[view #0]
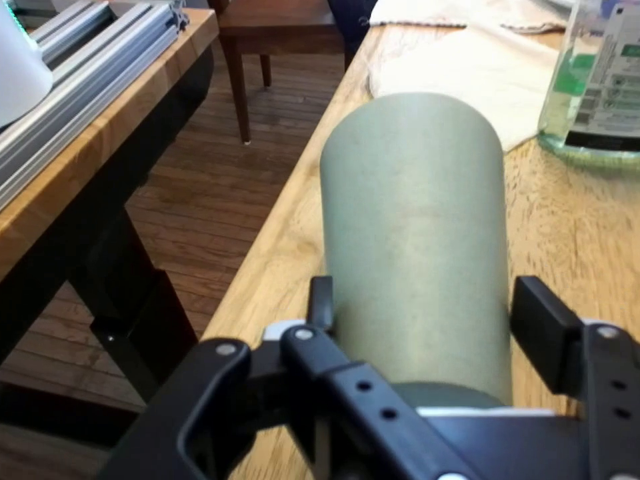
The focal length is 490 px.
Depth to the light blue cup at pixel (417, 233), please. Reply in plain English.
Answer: It's roughly 14.7 centimetres from the lens.
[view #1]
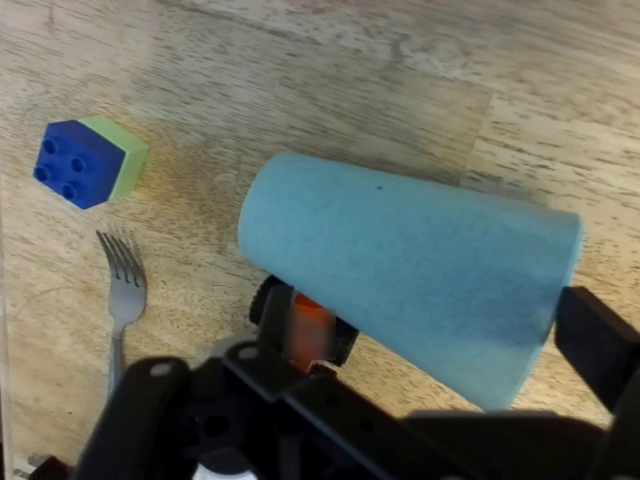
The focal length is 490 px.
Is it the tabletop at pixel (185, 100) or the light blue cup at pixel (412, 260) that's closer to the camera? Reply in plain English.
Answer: The light blue cup is closer.
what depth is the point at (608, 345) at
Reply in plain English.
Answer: Roughly 12.7 centimetres from the viewpoint.
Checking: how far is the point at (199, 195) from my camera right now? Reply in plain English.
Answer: 27.1 centimetres or so.
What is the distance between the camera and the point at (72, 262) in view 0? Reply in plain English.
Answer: About 42.7 centimetres.
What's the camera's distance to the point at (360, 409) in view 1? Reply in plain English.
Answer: I'd say 8.8 centimetres.
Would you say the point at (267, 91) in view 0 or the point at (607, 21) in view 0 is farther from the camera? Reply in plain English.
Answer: The point at (267, 91) in view 0 is the farther one.
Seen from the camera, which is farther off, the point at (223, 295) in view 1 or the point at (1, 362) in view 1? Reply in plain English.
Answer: The point at (1, 362) in view 1, by depth.
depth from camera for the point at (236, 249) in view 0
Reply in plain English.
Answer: About 153.0 centimetres.
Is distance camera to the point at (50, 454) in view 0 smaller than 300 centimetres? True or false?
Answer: true
